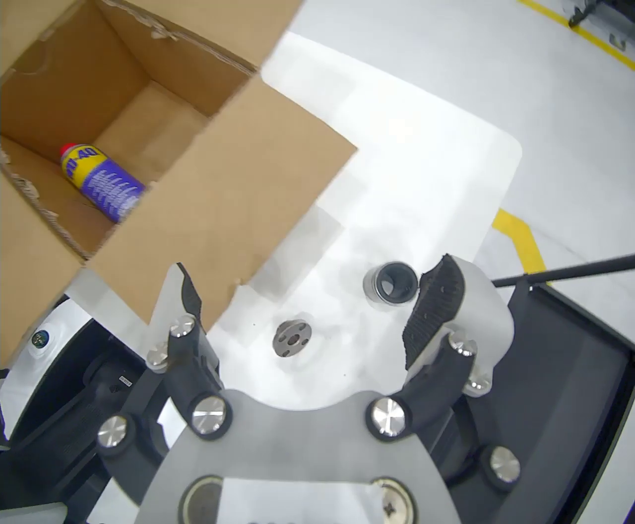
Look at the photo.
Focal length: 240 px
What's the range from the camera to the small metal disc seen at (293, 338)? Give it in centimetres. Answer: about 29.6 cm
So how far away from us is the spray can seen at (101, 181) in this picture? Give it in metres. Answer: about 0.309 m
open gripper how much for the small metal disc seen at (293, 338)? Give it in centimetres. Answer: about 4.2 cm
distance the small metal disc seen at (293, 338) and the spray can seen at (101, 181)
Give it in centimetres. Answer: about 33.7 cm
